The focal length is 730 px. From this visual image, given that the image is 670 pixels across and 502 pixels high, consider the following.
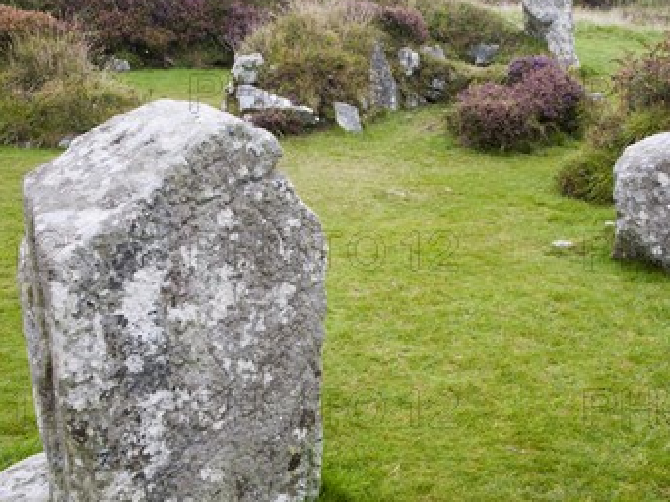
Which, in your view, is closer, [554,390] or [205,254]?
[205,254]

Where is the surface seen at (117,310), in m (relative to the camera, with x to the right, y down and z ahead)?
(-1.04, 0.29, 3.55)

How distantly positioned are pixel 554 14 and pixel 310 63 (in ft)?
29.7

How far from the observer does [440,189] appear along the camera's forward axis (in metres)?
12.0

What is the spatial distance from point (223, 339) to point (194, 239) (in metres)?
0.57

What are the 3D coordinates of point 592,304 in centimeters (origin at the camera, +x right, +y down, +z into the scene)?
(272, 56, 749)

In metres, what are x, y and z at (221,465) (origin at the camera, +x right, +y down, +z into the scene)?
(-0.62, 1.19, 4.00)

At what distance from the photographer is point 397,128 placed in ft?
53.5

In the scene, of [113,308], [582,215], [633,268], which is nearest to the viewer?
[113,308]

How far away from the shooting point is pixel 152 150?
3839 millimetres

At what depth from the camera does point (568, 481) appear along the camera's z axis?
188 inches

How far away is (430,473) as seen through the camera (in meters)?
4.96

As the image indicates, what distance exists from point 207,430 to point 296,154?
10.6 metres

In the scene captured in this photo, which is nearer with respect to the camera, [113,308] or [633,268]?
[113,308]

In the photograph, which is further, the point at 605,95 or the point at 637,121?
the point at 605,95

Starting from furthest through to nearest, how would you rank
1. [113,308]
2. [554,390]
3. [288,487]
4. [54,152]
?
1. [54,152]
2. [554,390]
3. [288,487]
4. [113,308]

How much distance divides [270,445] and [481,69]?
16.7m

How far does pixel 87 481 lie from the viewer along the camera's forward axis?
357 centimetres

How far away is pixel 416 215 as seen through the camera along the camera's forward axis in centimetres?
1071

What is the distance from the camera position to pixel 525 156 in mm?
14097

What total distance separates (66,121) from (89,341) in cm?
1215

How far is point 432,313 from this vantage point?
750 cm

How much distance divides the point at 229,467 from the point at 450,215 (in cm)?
727
